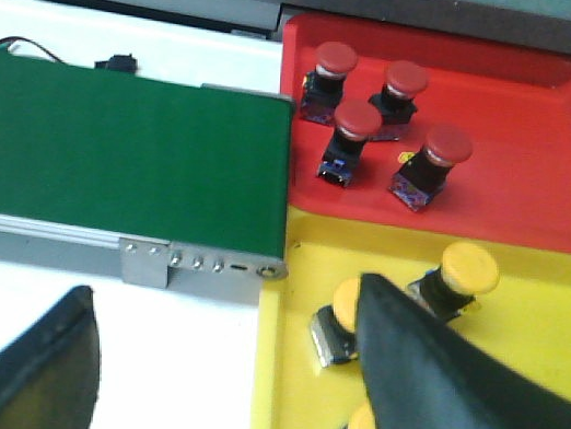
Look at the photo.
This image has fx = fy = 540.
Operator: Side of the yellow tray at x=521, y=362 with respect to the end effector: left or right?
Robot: Right
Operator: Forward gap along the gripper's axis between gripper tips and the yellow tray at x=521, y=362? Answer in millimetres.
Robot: Approx. 229 millimetres
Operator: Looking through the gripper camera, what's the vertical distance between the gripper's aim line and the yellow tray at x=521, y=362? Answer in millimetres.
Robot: 200 millimetres down
